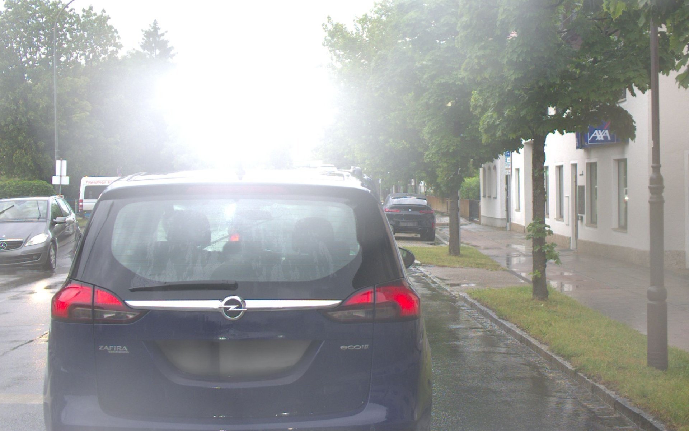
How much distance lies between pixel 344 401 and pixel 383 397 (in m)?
0.17

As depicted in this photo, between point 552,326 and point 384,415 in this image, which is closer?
point 384,415

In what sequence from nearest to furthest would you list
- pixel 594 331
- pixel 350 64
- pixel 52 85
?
pixel 594 331, pixel 52 85, pixel 350 64

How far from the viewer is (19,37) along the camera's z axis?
2237 inches

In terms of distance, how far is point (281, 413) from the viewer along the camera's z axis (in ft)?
16.9

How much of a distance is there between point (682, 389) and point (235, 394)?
491 centimetres

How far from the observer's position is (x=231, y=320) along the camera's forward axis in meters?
5.15

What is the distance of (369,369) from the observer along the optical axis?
5209 mm

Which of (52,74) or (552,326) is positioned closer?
(552,326)

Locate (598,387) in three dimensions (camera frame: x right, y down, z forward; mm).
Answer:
(1998, 1362, 9578)

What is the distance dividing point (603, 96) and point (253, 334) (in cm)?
1097

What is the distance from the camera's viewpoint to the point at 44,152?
180 ft

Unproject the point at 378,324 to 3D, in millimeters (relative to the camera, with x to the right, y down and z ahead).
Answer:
(153, 480, 5256)

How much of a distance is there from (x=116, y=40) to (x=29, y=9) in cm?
498

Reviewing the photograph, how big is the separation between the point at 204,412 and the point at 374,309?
0.84 meters

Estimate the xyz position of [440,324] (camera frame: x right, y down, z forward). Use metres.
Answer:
(0.43, 0.49, 5.37)

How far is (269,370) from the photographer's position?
5.17 metres

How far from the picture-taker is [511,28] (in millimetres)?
15898

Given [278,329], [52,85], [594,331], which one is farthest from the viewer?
[52,85]

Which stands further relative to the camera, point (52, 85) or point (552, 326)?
point (52, 85)

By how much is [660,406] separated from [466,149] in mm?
19618

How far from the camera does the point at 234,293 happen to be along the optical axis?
5.16 metres

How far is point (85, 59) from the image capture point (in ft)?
187
